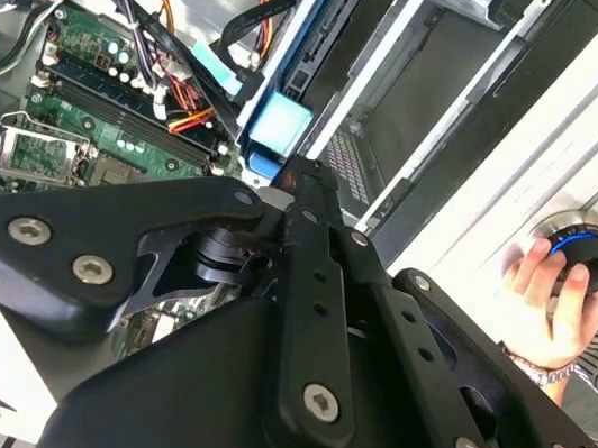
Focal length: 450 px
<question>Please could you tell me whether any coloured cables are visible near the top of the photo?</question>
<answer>Yes, there are coloured cables near the top of the photo.</answer>
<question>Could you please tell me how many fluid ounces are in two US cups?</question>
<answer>Two US cups contain 16 US fluid ounces.</answer>
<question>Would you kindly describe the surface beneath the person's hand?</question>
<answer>The hand is over a bright white surface.</answer>
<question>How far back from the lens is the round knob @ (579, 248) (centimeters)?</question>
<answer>~40.7 cm.</answer>
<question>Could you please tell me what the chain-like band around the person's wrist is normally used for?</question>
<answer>Wearing as jewellery</answer>
